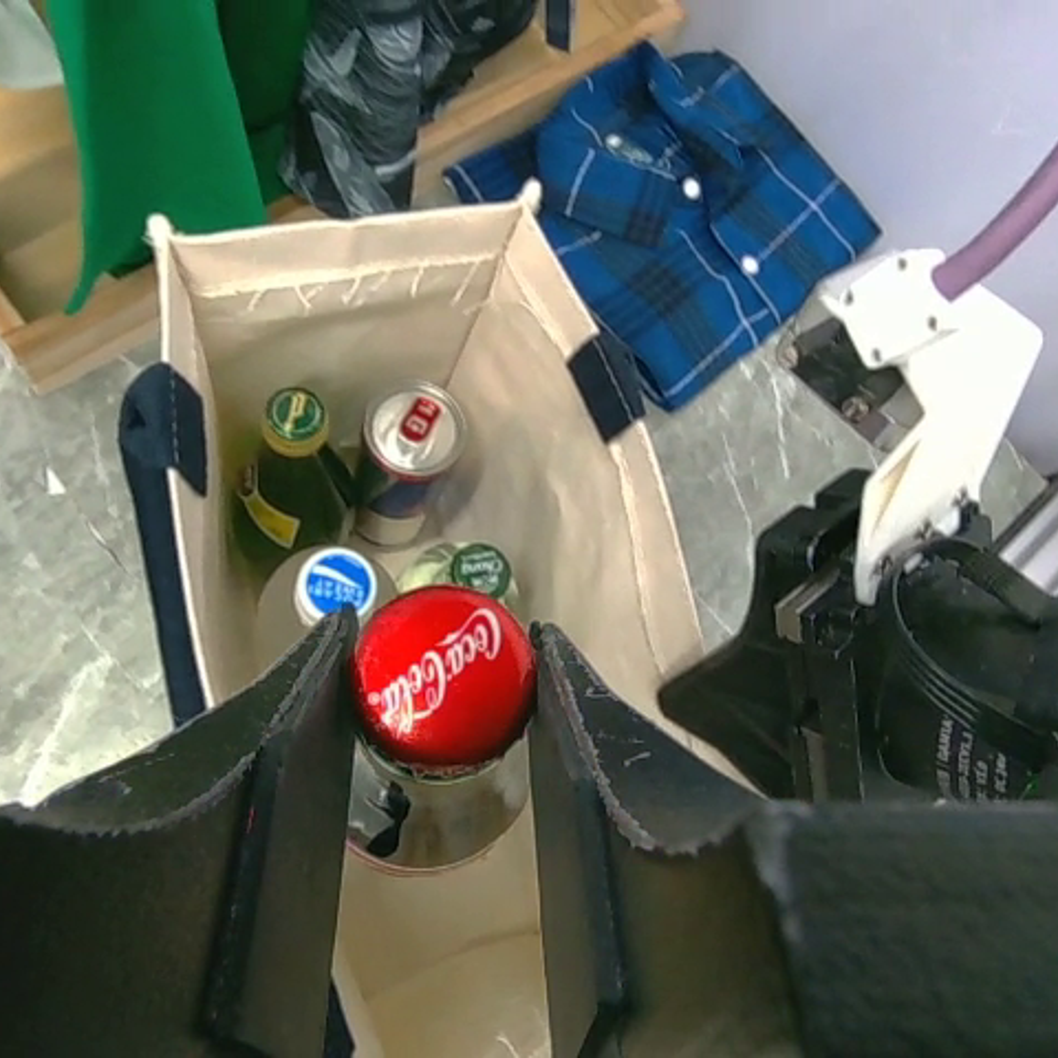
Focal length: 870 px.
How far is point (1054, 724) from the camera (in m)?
0.185
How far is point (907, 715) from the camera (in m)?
0.210
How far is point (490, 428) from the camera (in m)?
0.441
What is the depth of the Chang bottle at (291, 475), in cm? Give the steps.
Physical size ~ 5.2 cm
Edge pixels: (239, 496), (338, 458)
Apparent size = sqrt((338 - 239)**2 + (496 - 458)**2) = 106 px
Depth = focal length * physical size / apparent size = 870 * 5.2 / 106 = 42.7 cm
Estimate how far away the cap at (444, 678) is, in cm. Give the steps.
Physical size ~ 2.6 cm
Edge pixels: (444, 587), (444, 770)
Apparent size = 770 - 587 = 183 px
Depth = focal length * physical size / apparent size = 870 * 2.6 / 183 = 12.4 cm
